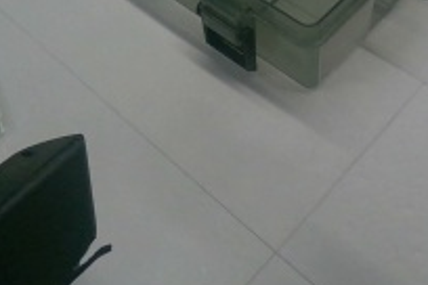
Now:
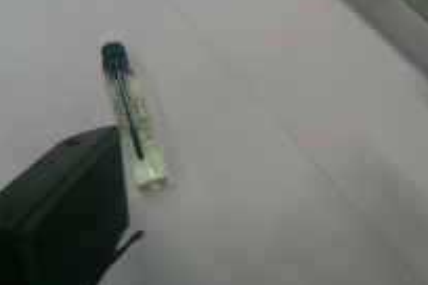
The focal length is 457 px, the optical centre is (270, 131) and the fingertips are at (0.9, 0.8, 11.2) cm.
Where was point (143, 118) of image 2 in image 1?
out of view
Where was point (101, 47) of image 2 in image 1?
out of view
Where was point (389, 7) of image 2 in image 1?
[162, 2]
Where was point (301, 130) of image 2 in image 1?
[98, 85]
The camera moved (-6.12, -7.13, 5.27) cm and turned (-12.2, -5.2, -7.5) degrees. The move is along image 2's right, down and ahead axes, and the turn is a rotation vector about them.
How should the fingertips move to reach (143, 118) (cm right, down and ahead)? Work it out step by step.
Match in image 1: out of view, so can't triangulate
Depth ≈ 14.7 cm
Right of the camera = (x - centre x) * depth / focal length = (143 - 270) * 14.7 / 457 = -4.1 cm
Down from the camera = (y - centre y) * depth / focal length = (118 - 131) * 14.7 / 457 = -0.4 cm
Offset = (right, down, depth) - fingertips = (-4.1, -0.4, 14.7) - (0.9, 0.8, 11.2) = (-5.0, -1.2, 3.5) cm
Would the fingertips close on that exact spot? no
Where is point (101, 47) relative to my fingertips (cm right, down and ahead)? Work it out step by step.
Match in image 1: out of view, so can't triangulate
Depth ≈ 15.3 cm
Right of the camera = (x - centre x) * depth / focal length = (101 - 270) * 15.3 / 457 = -5.7 cm
Down from the camera = (y - centre y) * depth / focal length = (47 - 131) * 15.3 / 457 = -2.8 cm
Offset = (right, down, depth) - fingertips = (-5.7, -2.8, 15.3) - (0.9, 0.8, 11.2) = (-6.6, -3.6, 4.1) cm
Would the fingertips close on that exact spot? no
